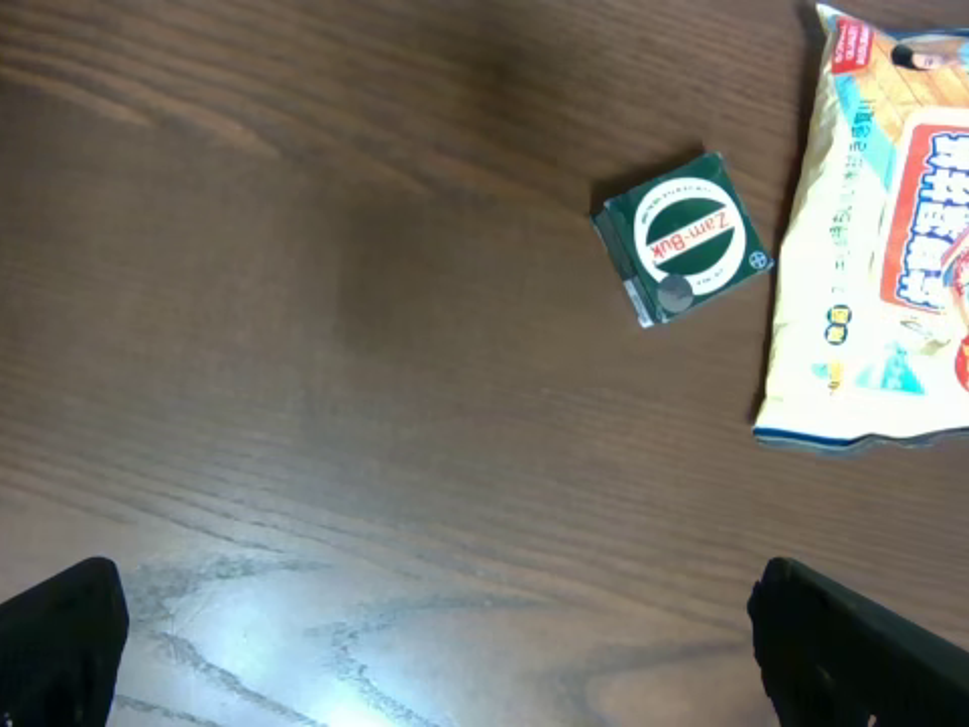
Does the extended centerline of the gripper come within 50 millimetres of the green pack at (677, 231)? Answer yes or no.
No

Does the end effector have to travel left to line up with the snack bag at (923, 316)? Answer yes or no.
No

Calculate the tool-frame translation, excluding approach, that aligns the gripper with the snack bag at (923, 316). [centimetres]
22.4 centimetres to the right and 3.8 centimetres down

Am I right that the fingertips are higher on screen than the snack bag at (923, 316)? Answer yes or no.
No

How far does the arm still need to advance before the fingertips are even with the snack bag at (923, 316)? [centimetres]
About 20.6 centimetres

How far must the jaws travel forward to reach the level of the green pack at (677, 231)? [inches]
About 9.1 inches

